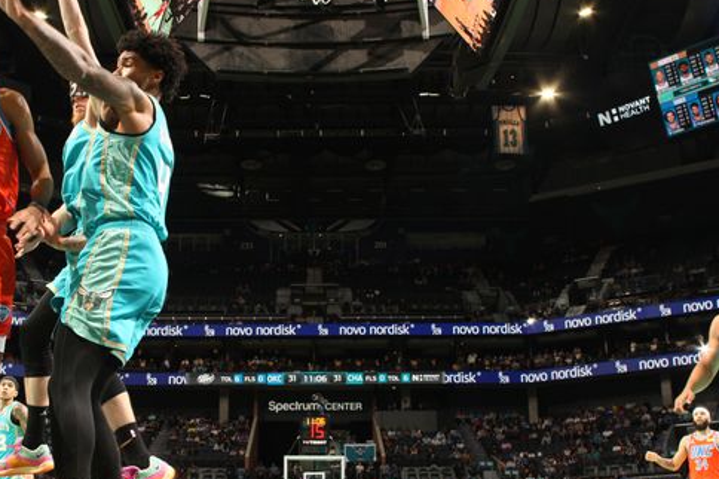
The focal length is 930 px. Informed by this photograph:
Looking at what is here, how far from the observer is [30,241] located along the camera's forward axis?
158 inches

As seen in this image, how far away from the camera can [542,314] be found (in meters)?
40.2

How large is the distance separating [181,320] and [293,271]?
20.3 feet

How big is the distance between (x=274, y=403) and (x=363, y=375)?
3.94 meters

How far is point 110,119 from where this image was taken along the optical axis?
12.7ft

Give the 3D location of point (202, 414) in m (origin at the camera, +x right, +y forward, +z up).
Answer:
(-6.75, 39.82, -7.51)

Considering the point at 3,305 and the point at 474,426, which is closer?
the point at 3,305

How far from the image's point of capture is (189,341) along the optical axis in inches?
1562

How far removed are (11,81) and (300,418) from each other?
18.0 meters

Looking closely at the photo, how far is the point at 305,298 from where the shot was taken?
41300 mm

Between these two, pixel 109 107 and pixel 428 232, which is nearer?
pixel 109 107

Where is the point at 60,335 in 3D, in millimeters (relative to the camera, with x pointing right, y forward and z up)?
(-1195, 3667, -383)

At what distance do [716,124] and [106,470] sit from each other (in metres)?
26.3

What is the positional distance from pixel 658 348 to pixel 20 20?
36.4 metres

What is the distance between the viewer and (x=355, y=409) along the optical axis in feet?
130

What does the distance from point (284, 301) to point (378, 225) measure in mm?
5698

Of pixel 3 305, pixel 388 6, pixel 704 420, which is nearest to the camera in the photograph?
pixel 3 305

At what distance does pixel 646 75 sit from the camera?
28.9 metres

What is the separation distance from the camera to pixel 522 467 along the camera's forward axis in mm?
35063

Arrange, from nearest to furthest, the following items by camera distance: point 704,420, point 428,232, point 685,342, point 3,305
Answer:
point 3,305, point 704,420, point 685,342, point 428,232

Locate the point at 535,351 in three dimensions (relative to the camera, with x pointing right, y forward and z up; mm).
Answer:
(7681, 41212, -4907)

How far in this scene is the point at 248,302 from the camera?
41.1 m

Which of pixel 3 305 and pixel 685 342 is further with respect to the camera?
pixel 685 342
